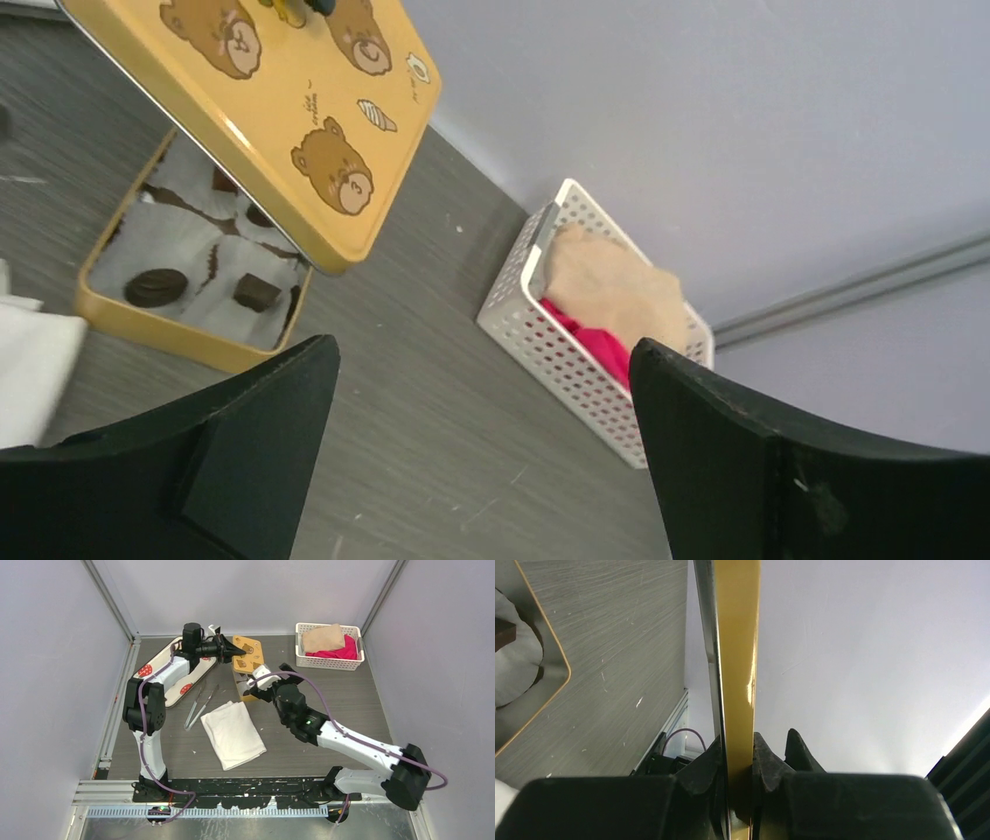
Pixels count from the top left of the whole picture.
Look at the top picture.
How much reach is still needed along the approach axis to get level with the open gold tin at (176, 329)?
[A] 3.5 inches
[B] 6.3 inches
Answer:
A
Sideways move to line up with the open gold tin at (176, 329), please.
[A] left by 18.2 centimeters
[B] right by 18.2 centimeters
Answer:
A
